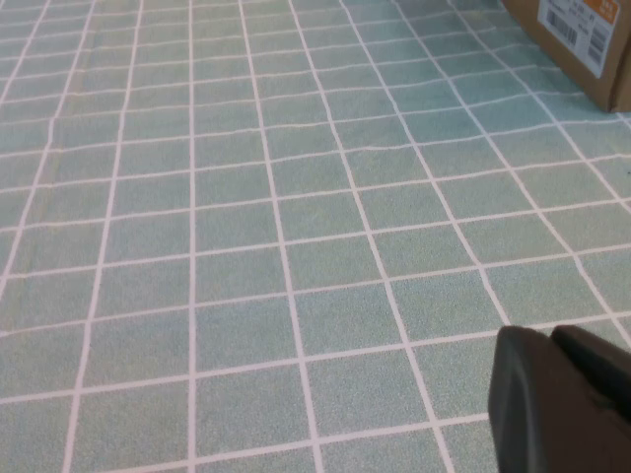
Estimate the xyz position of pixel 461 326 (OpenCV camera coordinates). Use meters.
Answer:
(0.068, 0.037, 0.271)

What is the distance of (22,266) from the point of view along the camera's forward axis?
31.3 cm

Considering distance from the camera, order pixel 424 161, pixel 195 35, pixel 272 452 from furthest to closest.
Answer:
pixel 195 35 > pixel 424 161 > pixel 272 452

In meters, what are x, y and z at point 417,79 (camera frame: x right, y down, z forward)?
(0.079, -0.124, 0.447)

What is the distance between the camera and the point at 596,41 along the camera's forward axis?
0.389m

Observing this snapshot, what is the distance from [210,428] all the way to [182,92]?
289mm

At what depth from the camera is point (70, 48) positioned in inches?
20.22

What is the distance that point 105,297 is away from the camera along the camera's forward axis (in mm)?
295

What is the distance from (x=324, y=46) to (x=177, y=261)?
0.883 feet

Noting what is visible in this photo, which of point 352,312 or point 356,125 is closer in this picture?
point 352,312

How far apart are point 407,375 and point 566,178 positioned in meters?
0.171

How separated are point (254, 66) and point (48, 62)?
17.1cm

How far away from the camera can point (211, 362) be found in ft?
0.862

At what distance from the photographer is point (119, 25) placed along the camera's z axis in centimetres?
55.2

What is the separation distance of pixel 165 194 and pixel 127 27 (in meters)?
0.271

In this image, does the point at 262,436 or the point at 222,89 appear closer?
the point at 262,436

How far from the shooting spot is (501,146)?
37.6cm

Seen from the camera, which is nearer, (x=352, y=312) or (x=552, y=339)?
(x=552, y=339)

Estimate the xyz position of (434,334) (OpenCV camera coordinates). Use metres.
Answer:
(0.055, 0.040, 0.268)

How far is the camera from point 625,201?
330 mm

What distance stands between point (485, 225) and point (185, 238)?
162 millimetres

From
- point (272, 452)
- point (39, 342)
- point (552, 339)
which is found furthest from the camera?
point (39, 342)

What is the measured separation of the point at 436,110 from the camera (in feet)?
1.351
